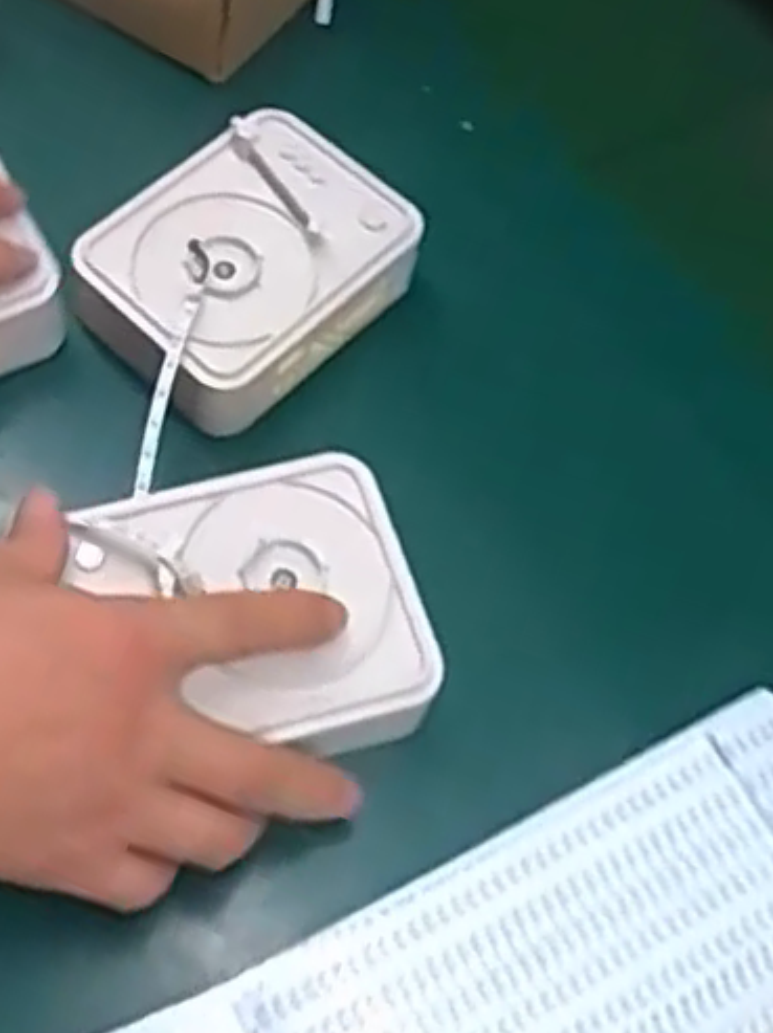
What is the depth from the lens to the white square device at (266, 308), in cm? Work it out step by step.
Opposite edges: (128, 366), (364, 166)
Physical size parallel to the image plane ≈ 13.1 cm
Apparent size = √((364 - 128)² + (366 - 166)²) = 309 px
Focal length ≈ 1290 px
Distance = focal length × physical size / apparent size = 1290 × 13.1 / 309 = 54.7 cm
